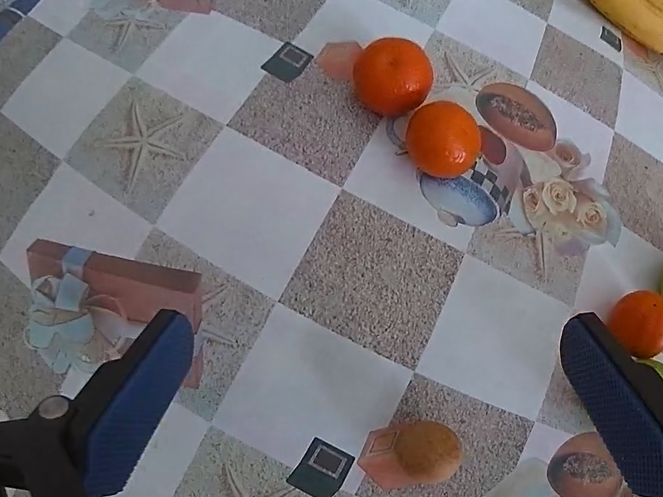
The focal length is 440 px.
the orange seen at (391, 70) width (real) (inches) ... 1.5
the orange seen at (391, 70) depth estimate (inches) ... 7.9
